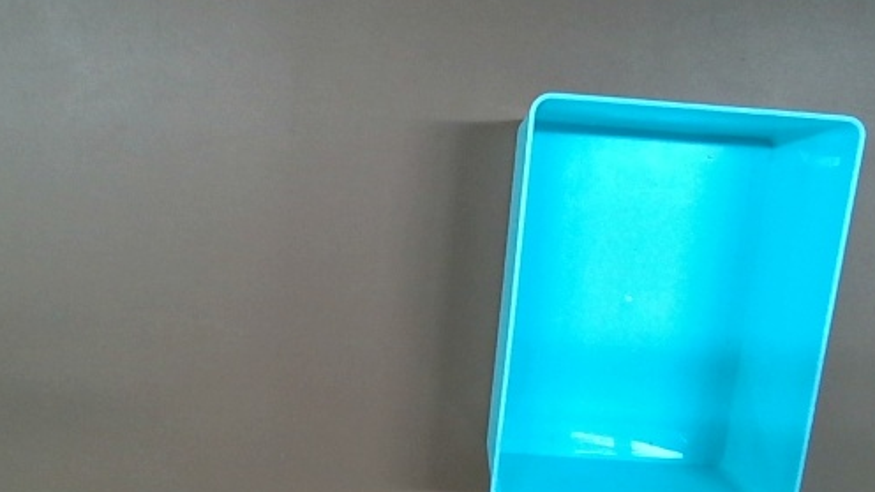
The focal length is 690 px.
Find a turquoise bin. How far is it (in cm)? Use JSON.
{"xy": [680, 228], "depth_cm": 60.2}
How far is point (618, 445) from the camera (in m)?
0.639
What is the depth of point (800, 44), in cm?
57.3
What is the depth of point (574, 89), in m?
0.580
